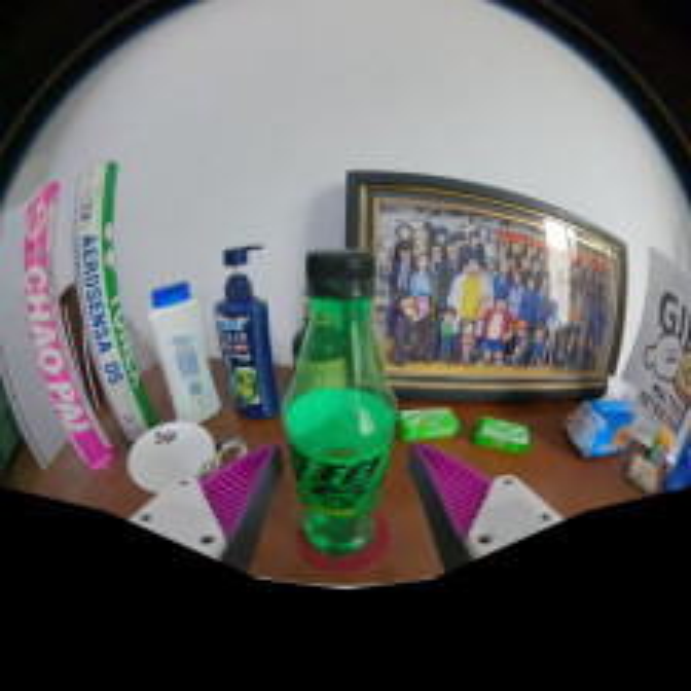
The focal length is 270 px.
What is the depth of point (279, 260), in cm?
46.3
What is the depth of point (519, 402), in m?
0.408
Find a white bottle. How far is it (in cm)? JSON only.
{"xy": [177, 319], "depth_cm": 29.7}
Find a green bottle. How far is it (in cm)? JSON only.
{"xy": [340, 405], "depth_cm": 11.8}
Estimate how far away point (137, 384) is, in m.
0.293
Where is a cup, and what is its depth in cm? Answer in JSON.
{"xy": [158, 458], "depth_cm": 20.3}
